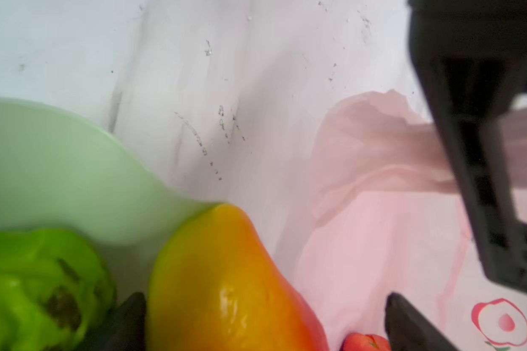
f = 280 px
Input: How much left-right adjustment before the fingers are lined up with the glossy red-yellow mango seen at column 220, row 306?
Output: left 0.9 cm
Input: How far off is the glossy red-yellow mango seen at column 220, row 306 from whoever took this picture?
[A] 6.7 cm
[B] 3.3 cm
[C] 2.3 cm
[D] 4.7 cm
Output: [A] 6.7 cm
